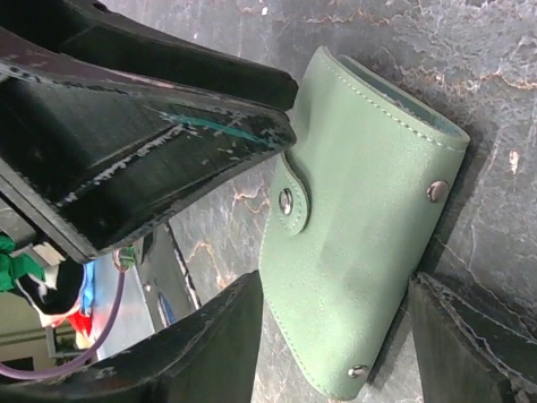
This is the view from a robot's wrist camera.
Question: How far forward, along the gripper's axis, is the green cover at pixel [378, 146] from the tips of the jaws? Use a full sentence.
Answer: Ignoring sideways offset, the green cover at pixel [378, 146] is ahead of the fingertips along the gripper's pointing direction by 0.025 m.

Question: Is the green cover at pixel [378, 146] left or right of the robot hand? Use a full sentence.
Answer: Measured against the claw, the green cover at pixel [378, 146] lies right.

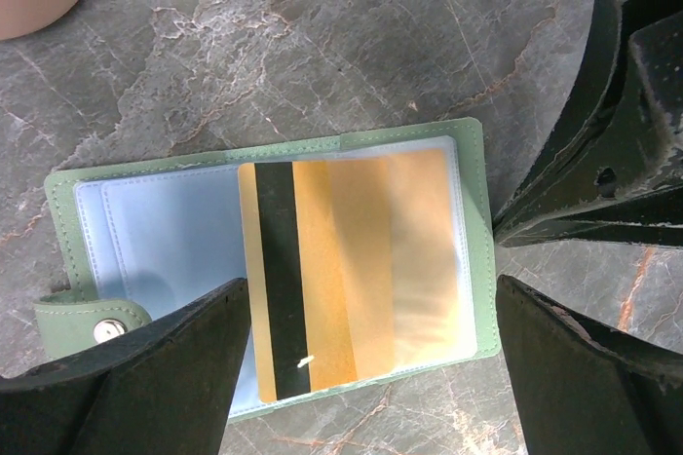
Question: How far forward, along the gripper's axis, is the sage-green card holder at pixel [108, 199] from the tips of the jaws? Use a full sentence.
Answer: Ignoring sideways offset, the sage-green card holder at pixel [108, 199] is ahead of the fingertips along the gripper's pointing direction by 0.024 m.

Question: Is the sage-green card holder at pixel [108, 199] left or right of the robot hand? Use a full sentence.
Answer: Measured against the claw, the sage-green card holder at pixel [108, 199] lies left.

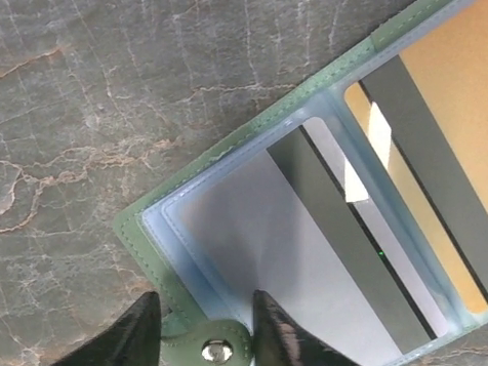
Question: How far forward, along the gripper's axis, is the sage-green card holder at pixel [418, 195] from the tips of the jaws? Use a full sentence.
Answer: Ignoring sideways offset, the sage-green card holder at pixel [418, 195] is ahead of the fingertips along the gripper's pointing direction by 0.017 m.

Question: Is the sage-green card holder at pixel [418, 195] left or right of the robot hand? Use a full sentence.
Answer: Measured against the claw, the sage-green card holder at pixel [418, 195] lies right.

